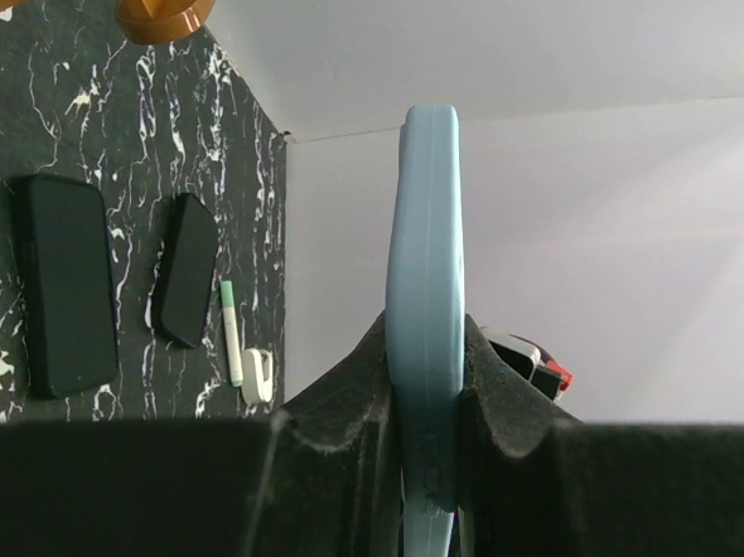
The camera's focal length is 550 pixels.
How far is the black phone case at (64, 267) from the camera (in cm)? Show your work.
Actual size ~ 14.8 cm
Endpoints: (56, 176), (76, 391)
Size in pixels = sqrt((76 - 56)**2 + (391 - 176)**2) = 216 px
Depth = focal length * actual size / size in pixels = 550 * 14.8 / 216 = 37.7 cm
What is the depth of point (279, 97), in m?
0.839
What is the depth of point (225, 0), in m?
0.643
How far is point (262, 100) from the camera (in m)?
0.842
